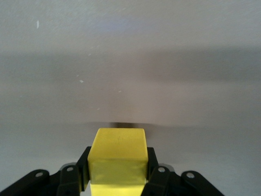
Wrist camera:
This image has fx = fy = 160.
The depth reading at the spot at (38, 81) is 7.1 in.
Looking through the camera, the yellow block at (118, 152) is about 5.2 in away.
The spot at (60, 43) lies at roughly 6.3 in from the camera.
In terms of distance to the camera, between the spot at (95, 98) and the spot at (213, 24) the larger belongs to the spot at (95, 98).
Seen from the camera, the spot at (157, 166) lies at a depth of 4.7 in.
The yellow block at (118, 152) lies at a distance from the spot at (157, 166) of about 1.3 in.
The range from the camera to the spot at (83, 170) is 5.0 in.
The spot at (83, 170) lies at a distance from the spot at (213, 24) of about 6.6 in.
